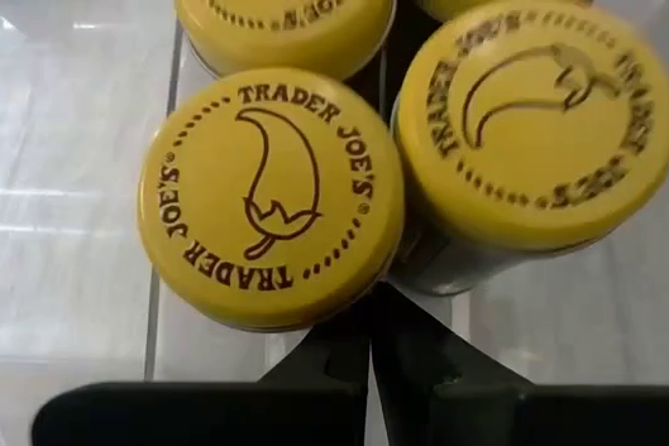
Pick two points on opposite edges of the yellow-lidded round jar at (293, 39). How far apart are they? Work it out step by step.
Physical span ≈ 4.0 cm
Opposite edges: (191, 39), (382, 39)
Span in pixels = 382 - 191 = 191 px
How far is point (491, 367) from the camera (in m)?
0.06
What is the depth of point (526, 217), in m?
0.07
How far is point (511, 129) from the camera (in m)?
0.07
